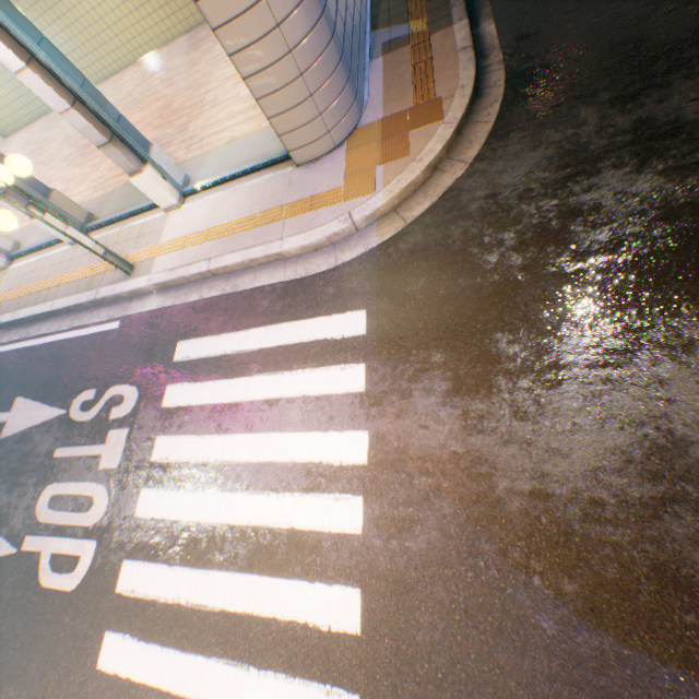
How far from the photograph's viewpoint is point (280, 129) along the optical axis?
16.9 feet

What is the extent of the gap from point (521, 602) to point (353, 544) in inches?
58.4

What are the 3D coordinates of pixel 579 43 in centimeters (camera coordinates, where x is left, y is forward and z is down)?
(-313, 476, -417)

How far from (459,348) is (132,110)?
1149cm

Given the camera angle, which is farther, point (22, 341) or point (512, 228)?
point (22, 341)

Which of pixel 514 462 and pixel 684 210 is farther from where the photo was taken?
pixel 684 210

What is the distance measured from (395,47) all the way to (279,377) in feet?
19.7

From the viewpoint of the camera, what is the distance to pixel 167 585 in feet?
13.2

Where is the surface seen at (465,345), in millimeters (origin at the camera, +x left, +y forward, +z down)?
(-1251, 3758, -41)

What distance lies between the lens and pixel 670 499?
268 centimetres

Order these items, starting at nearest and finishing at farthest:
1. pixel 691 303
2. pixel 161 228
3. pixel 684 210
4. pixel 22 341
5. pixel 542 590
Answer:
pixel 542 590 < pixel 691 303 < pixel 684 210 < pixel 161 228 < pixel 22 341

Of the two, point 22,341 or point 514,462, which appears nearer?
point 514,462

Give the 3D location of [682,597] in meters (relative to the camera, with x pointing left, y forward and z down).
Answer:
(-2.35, 2.46, 1.75)

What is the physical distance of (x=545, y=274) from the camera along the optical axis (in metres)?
3.72

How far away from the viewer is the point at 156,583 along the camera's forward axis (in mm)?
4090

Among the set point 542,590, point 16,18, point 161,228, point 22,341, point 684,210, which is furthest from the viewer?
point 22,341

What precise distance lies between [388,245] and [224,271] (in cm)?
273

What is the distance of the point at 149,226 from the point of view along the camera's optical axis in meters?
6.91

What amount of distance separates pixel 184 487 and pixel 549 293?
16.0ft

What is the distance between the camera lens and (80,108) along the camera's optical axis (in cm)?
515

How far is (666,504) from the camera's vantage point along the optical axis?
268 cm

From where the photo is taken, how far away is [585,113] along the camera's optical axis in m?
4.29

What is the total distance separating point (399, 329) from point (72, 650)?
5.47 metres
